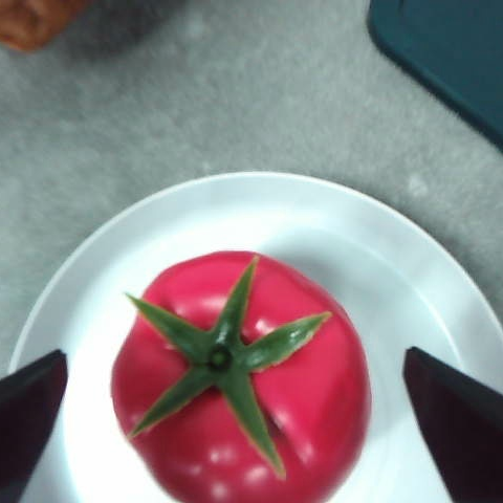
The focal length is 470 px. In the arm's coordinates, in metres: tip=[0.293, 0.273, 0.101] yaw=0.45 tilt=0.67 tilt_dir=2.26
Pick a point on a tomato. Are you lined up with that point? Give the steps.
Tomato: pixel (243, 377)
Spot straight below the gripper: (239, 363)
Offset right in the image ~ 0.000 m
Offset up in the image ~ -0.004 m
Image right, in the arm's axes = (cos(yaw), sin(yaw)) = (cos(0.45), sin(0.45)) = (0.900, 0.435)
Image up, in the arm's axes = (-sin(yaw), cos(yaw)) = (-0.435, 0.900)
Move = offset right * image right + offset up * image up = 0.000 * (0.900, 0.435) + (-0.004) * (-0.435, 0.900) = (0.002, -0.004) m
Target = tip + move = (0.293, 0.273) + (0.002, -0.004) = (0.295, 0.269) m
Length of the move = sqrt(0.002**2 + (-0.004)**2) = 0.004 m
Lined up (within 0.02 m)? 0.004 < 0.02, so yes
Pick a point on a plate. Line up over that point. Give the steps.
Plate: pixel (417, 272)
Spot straight below the gripper: (239, 363)
Offset right in the image ~ 0.058 m
Offset up in the image ~ 0.037 m
Image right, in the arm's axes = (cos(yaw), sin(yaw)) = (cos(0.45), sin(0.45)) = (0.900, 0.435)
Image up, in the arm's axes = (-sin(yaw), cos(yaw)) = (-0.435, 0.900)
Move = offset right * image right + offset up * image up = 0.058 * (0.900, 0.435) + 0.037 * (-0.435, 0.900) = (0.036, 0.059) m
Target = tip + move = (0.293, 0.273) + (0.036, 0.059) = (0.329, 0.332) m
Length of the move = sqrt(0.036**2 + 0.059**2) = 0.069 m
Lined up to begin with (within 0.02 m)? 0.069 >= 0.02, so no
